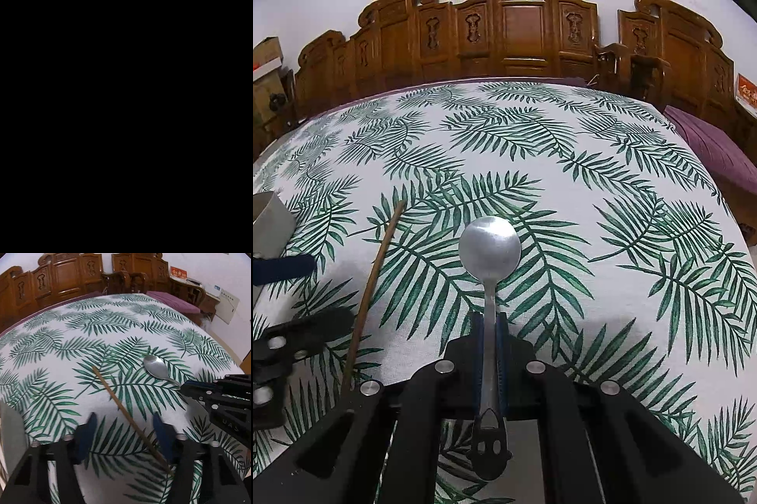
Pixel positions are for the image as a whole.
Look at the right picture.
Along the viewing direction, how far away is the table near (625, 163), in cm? 24.1 centimetres from the camera.
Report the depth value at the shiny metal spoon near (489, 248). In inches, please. The depth is 6.0 inches.
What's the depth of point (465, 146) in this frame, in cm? Point (465, 146) sits about 26.7 centimetres away.
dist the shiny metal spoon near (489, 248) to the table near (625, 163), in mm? About 204 millimetres, straight-line.
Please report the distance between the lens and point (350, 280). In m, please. Close to 0.161 metres.
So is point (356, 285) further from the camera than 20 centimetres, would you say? No
